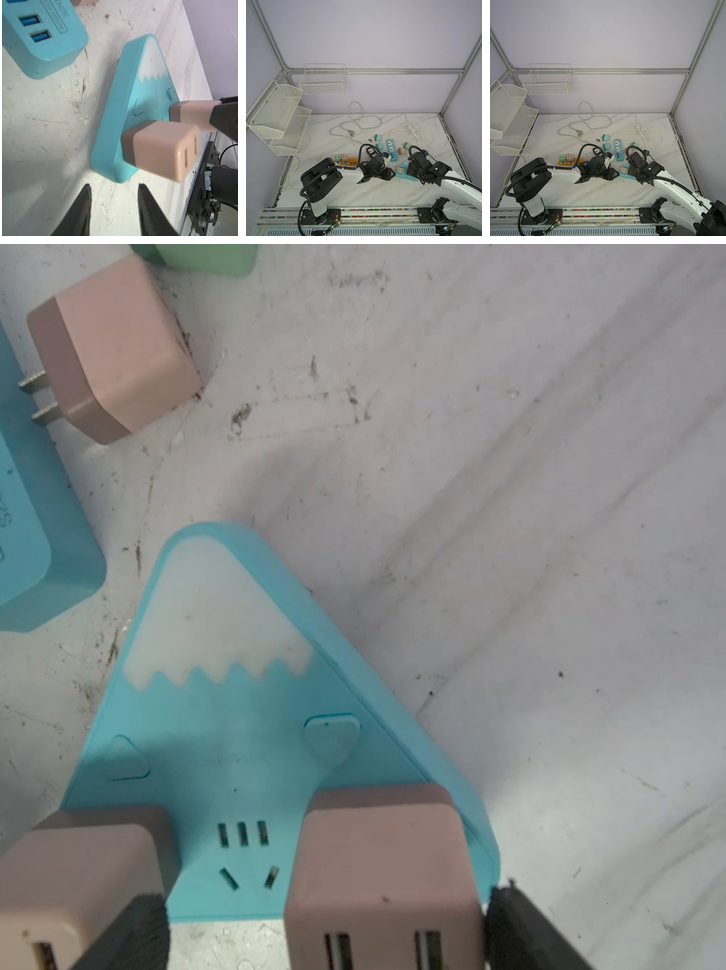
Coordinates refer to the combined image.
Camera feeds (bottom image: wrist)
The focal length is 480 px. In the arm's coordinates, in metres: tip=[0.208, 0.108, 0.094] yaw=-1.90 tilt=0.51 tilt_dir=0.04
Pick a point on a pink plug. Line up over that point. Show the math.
Pink plug: pixel (385, 894)
Going straight down, the gripper lands at: (316, 912)
Error right in the image ≈ 0.014 m
Error up in the image ≈ 0.004 m
Image right, in the arm's axes = (cos(yaw), sin(yaw)) = (cos(-1.90), sin(-1.90)) = (-0.323, -0.946)
Image up, in the arm's axes = (-sin(yaw), cos(yaw)) = (0.946, -0.323)
Move = error right × image right + error up × image up = 0.014 × (-0.323, -0.946) + 0.004 × (0.946, -0.323) = (-0.001, -0.015) m
Target = tip + move = (0.208, 0.108) + (-0.001, -0.015) = (0.207, 0.093) m
Distance to move = √((-0.001)² + (-0.015)²) = 0.015 m
Already lined up (within 0.02 m)? 0.015 < 0.02, so yes
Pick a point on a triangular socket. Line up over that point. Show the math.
Triangular socket: pixel (237, 741)
Going straight down, the gripper lands at: (316, 912)
Error right in the image ≈ -0.030 m
Error up in the image ≈ 0.023 m
Image right, in the arm's axes = (cos(yaw), sin(yaw)) = (cos(-1.90), sin(-1.90)) = (-0.323, -0.946)
Image up, in the arm's axes = (-sin(yaw), cos(yaw)) = (0.946, -0.323)
Move = error right × image right + error up × image up = -0.030 × (-0.323, -0.946) + 0.023 × (0.946, -0.323) = (0.031, 0.021) m
Target = tip + move = (0.208, 0.108) + (0.031, 0.021) = (0.239, 0.129) m
Distance to move = √(0.031² + 0.021²) = 0.037 m
Already lined up (within 0.02 m)? 0.037 ≥ 0.02, so no
